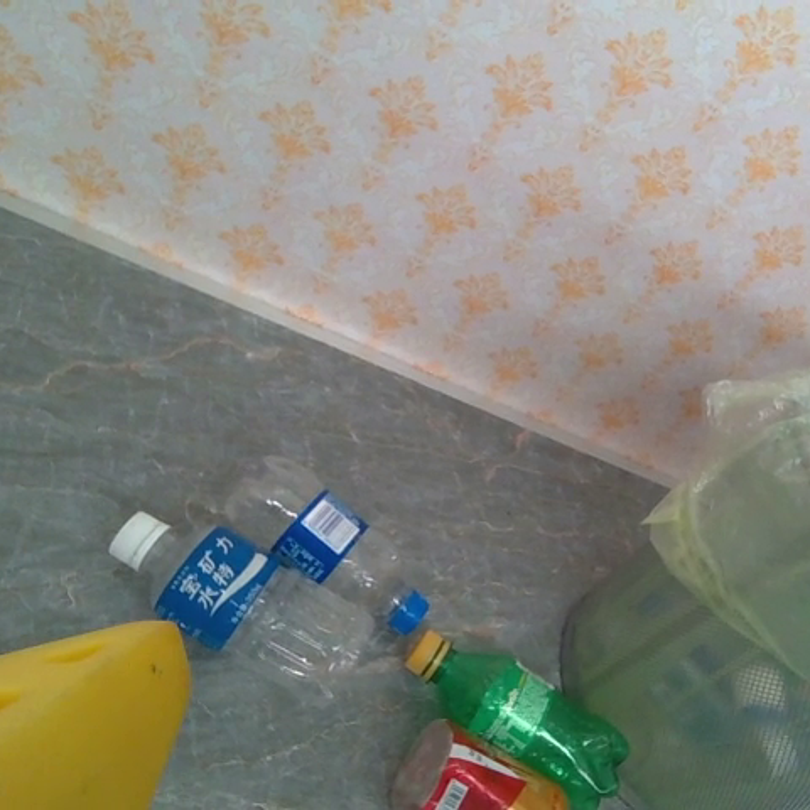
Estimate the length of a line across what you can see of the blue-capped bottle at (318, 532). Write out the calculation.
Physical span: about 15.7 cm
Endpoints: (244, 476), (426, 614)
Span in the image = sqrt((426 - 244)^2 + (614 - 476)^2) = 228 px
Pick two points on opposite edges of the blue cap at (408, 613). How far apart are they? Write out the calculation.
Physical span: about 3.0 cm
Endpoints: (393, 629), (424, 598)
Span in the image = sqrt((424 - 393)^2 + (629 - 598)^2) = 44 px
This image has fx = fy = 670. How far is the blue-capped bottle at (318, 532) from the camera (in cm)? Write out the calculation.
Depth = focal length * physical span / span in the image = 670 * 15.7 / 228 = 46.1 cm
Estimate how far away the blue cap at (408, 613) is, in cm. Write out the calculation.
Depth = focal length * physical span / span in the image = 670 * 3.0 / 44 = 45.7 cm
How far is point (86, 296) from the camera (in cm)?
53.4
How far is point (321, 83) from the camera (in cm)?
52.3
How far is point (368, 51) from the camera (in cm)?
50.6
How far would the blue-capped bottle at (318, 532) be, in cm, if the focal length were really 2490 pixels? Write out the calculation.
Depth = focal length * physical span / span in the image = 2490 * 15.7 / 228 = 171.5 cm
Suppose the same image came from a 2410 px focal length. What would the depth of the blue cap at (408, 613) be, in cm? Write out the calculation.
Depth = focal length * physical span / span in the image = 2410 * 3.0 / 44 = 164.3 cm
